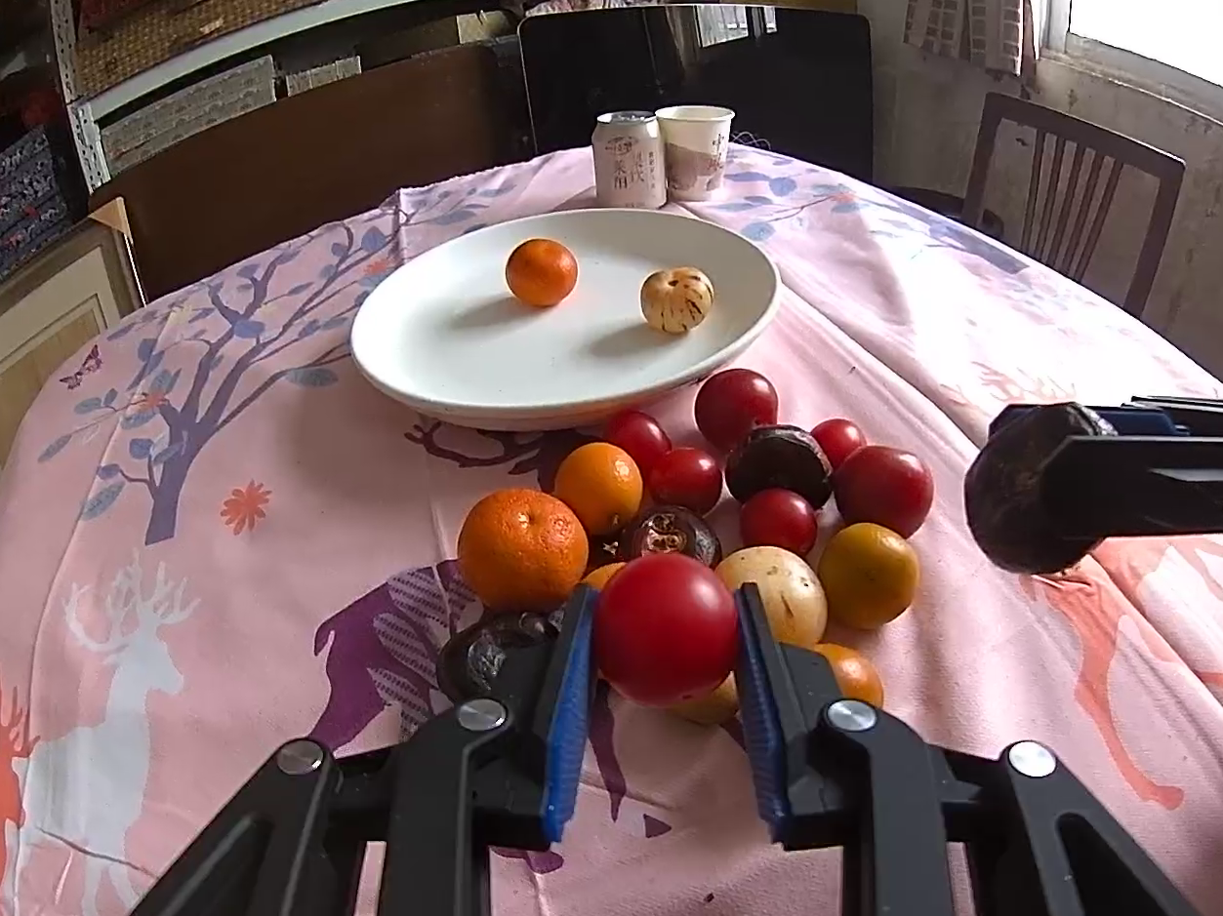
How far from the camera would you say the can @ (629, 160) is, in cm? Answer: 47.4 centimeters from the camera.
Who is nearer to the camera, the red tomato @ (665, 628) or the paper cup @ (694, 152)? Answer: The red tomato sits closer.
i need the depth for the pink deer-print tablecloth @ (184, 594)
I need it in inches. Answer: I'd estimate 8.4 inches.
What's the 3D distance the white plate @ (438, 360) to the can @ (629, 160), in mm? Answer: Best guess: 265 millimeters.
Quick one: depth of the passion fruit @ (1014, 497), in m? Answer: The depth is 0.110 meters.
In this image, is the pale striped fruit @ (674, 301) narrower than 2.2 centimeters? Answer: nope
